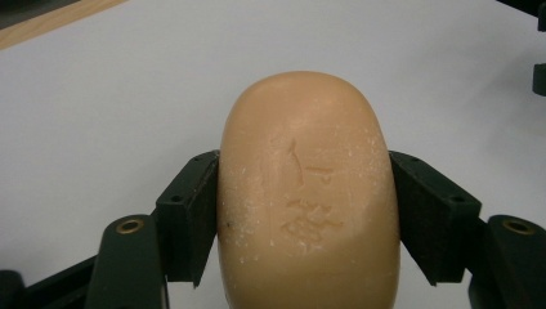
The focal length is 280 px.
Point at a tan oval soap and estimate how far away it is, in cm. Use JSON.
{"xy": [309, 238], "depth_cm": 7.1}
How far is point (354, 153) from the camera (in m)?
0.078
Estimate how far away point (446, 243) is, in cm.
6.7
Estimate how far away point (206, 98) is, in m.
0.246
